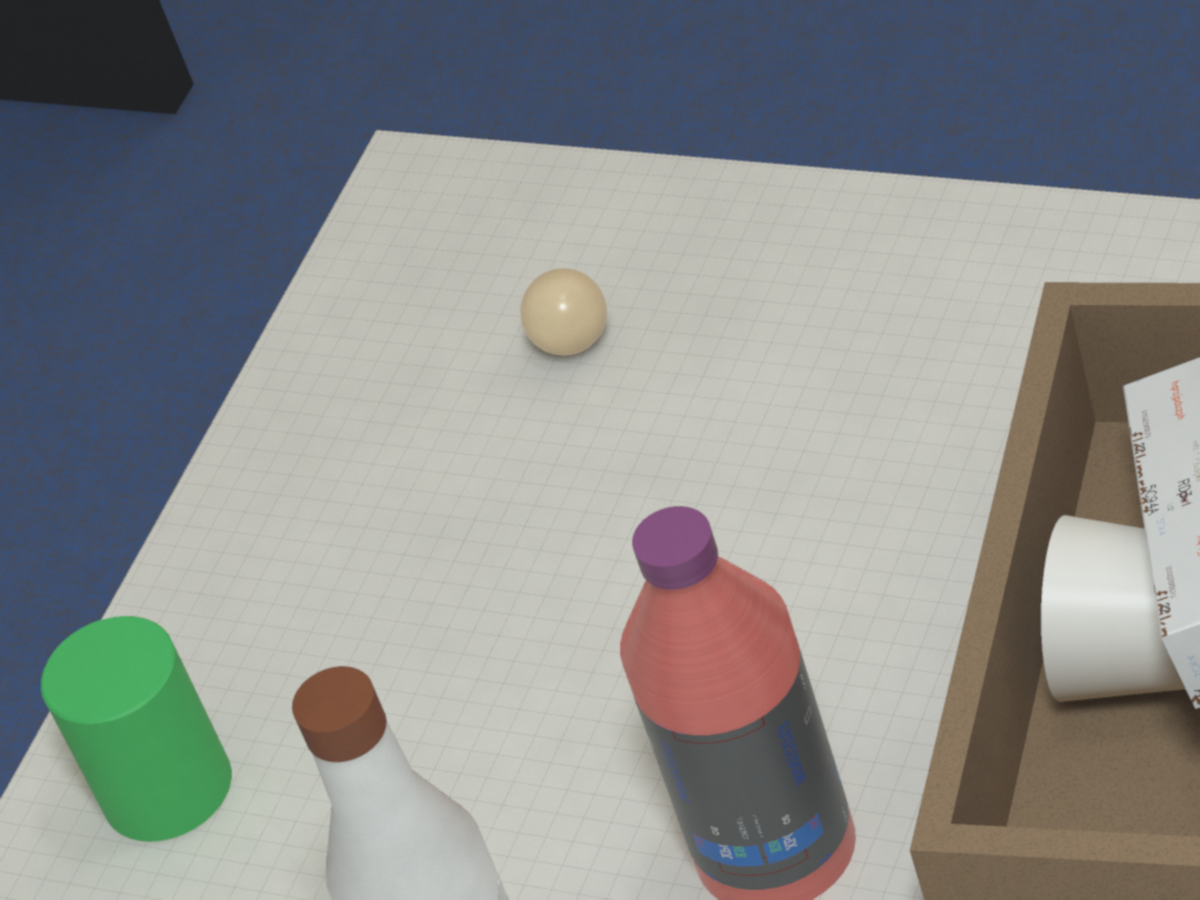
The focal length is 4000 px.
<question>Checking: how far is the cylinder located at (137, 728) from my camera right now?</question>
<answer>1.64 m</answer>
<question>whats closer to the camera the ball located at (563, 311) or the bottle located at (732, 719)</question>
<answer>the bottle</answer>
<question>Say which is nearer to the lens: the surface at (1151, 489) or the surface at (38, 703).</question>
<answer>the surface at (1151, 489)</answer>
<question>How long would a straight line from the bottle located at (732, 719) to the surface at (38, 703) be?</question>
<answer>1.32 m</answer>
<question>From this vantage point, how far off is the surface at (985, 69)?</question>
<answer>2.96 m</answer>
